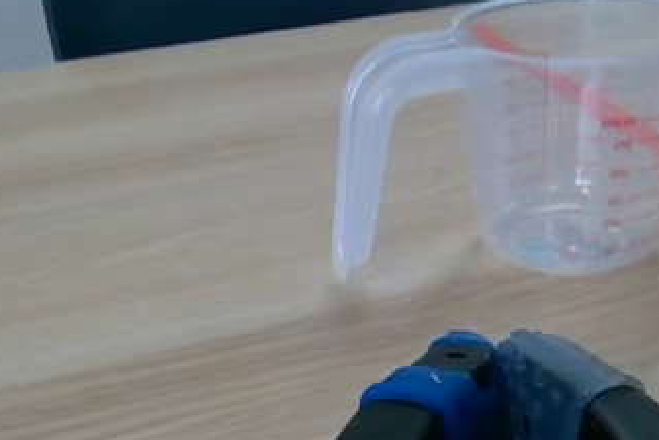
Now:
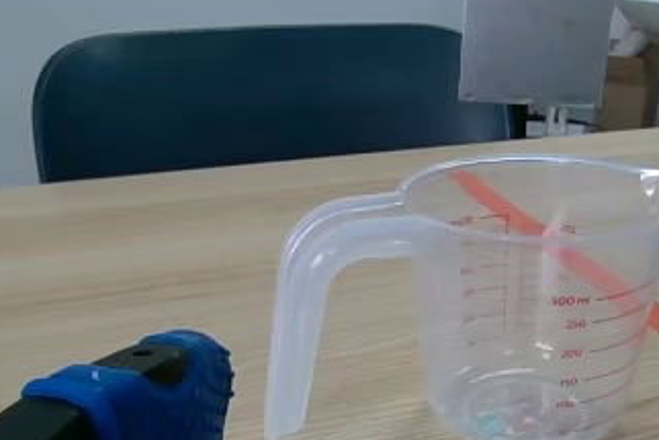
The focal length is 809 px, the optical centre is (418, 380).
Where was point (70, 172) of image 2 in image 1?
[86, 49]
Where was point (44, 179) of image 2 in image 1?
[59, 57]
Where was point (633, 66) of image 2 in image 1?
out of view
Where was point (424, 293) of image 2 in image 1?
[479, 126]
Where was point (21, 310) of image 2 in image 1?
[78, 177]
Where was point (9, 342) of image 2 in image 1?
[74, 206]
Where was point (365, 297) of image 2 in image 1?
[404, 150]
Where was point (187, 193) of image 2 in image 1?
[211, 63]
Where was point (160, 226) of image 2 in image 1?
[192, 95]
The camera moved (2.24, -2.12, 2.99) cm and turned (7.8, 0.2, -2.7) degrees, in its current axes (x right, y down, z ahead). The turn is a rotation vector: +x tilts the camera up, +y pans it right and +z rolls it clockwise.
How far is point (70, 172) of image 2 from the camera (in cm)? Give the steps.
Match in image 1: (86, 49)
Lens distortion: small
With the camera's turn undone = (86, 49) rotated by (-7.8, -0.2, 2.7) degrees = (111, 157)
Shift in x = 111 − 70 = 41 px
Pixels from centre = 111 − 418 = -307 px
Depth = (focal length × move right − pixels from centre × move ahead) ÷ shift = (809 × 2.24 − (-307) × 2.99) ÷ 41 = (1812.16 − (-917.93)) ÷ 41 = 2730.09 ÷ 41 = 66.6 cm
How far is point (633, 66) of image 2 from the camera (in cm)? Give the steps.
Match in image 1: out of view, so can't triangulate
Depth ≈ 261.8 cm
